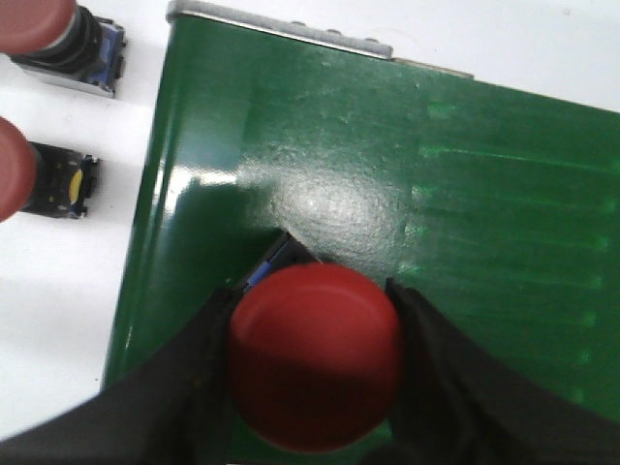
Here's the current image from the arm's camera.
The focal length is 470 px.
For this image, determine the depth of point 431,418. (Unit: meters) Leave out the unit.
0.088
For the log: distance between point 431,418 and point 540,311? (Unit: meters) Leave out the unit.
0.113
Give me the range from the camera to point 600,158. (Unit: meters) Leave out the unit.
0.183
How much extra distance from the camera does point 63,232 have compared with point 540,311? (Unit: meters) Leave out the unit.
0.044
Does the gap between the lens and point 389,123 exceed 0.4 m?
Nope
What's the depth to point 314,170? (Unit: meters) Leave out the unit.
0.170
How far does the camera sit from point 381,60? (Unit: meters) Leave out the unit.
0.171
